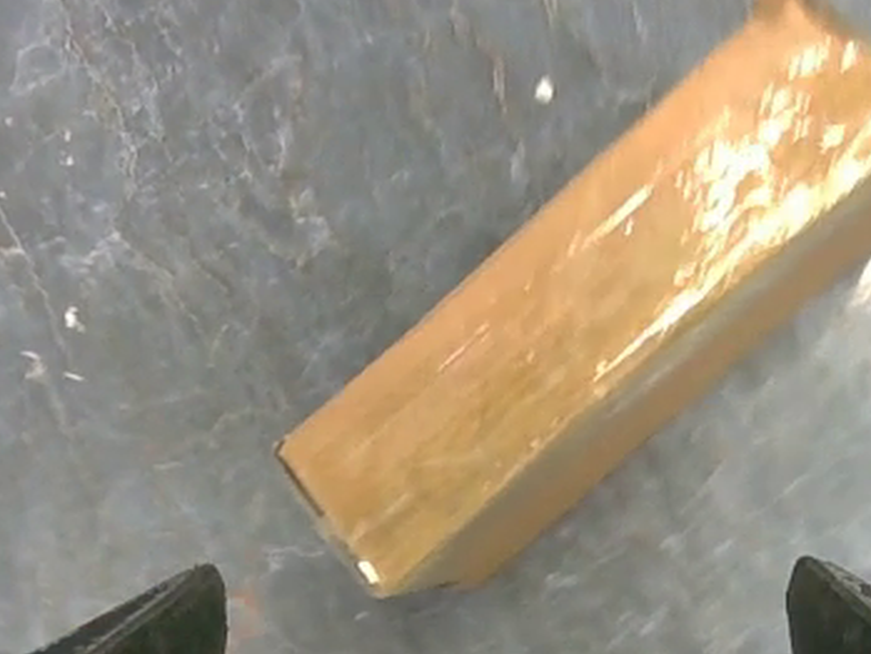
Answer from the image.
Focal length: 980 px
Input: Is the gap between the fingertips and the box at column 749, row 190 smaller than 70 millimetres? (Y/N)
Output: N
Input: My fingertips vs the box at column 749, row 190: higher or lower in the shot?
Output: lower
